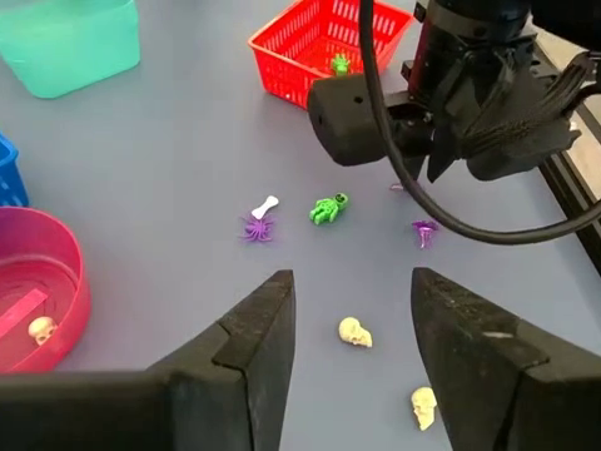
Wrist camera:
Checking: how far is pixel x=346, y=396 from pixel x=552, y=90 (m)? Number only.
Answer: 0.213
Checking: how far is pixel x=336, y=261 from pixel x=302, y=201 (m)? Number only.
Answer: 0.063
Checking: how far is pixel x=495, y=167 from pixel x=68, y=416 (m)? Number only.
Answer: 0.242
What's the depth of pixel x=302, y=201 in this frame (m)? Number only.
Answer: 0.351
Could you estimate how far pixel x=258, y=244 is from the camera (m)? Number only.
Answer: 0.323
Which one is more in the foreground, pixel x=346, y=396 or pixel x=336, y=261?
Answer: pixel x=346, y=396
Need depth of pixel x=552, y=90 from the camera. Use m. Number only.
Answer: 0.206
